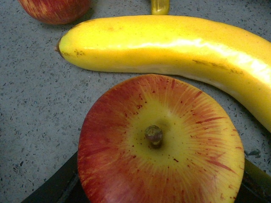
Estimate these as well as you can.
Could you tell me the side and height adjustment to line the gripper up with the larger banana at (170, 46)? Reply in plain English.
Adjust 1.4 cm right and 4.7 cm up.
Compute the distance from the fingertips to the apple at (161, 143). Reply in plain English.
Estimated at 3.6 cm.
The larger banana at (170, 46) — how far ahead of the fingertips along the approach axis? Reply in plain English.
3.7 cm ahead.
